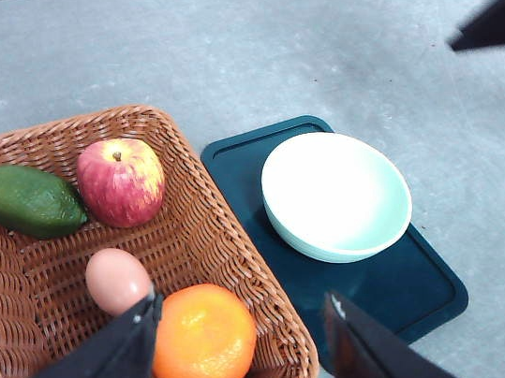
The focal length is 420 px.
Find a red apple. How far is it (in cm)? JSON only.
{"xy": [118, 170], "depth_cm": 33.6}
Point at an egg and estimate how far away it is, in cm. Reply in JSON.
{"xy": [118, 281], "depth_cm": 31.6}
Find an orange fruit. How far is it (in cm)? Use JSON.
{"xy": [206, 329], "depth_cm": 28.5}
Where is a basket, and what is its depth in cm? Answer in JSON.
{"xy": [29, 309], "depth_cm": 32.8}
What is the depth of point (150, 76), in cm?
53.0
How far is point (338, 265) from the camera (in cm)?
40.9
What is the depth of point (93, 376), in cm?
8.2
